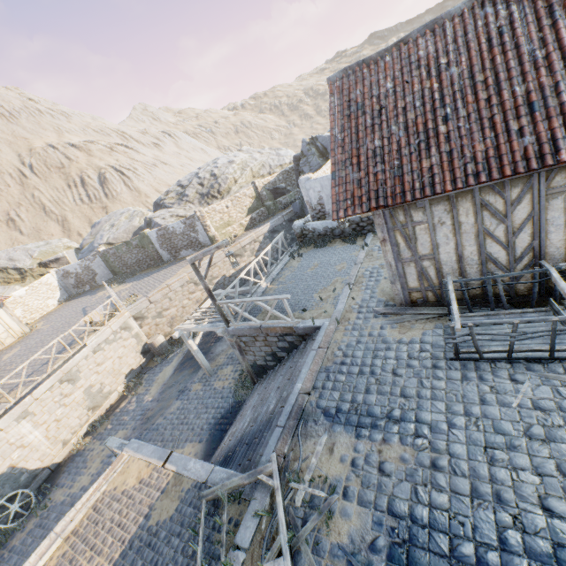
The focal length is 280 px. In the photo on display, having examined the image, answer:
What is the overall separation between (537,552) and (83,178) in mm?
67477

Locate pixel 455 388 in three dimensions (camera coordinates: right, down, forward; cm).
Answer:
(321, 196, 525)

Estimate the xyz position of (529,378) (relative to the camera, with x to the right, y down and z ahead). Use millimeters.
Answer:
(4270, 1648, 4906)

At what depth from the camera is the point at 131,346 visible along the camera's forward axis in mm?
17219

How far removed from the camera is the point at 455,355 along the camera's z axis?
5.64 m

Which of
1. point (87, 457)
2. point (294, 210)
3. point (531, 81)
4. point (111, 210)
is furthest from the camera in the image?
point (111, 210)

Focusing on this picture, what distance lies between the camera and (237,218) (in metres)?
24.6

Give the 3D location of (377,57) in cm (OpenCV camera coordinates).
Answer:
(241, -579, 725)

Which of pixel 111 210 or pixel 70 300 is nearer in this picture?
pixel 70 300

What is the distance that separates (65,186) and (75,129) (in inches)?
1112

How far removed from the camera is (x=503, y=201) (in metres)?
5.51

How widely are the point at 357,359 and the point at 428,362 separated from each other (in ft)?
5.01

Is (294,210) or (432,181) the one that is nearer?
(432,181)

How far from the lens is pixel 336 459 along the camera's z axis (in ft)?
16.4

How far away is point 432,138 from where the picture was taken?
6027 millimetres

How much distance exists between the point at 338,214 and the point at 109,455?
1357cm

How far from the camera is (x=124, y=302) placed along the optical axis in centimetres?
1891

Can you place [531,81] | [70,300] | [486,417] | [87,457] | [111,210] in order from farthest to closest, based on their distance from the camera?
[111,210], [70,300], [87,457], [531,81], [486,417]

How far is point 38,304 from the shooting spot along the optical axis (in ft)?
87.9

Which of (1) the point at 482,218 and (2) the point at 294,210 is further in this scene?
(2) the point at 294,210

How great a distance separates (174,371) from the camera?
1573 cm

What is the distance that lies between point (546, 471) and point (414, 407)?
1.84 m

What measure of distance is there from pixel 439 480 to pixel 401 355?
2609 mm
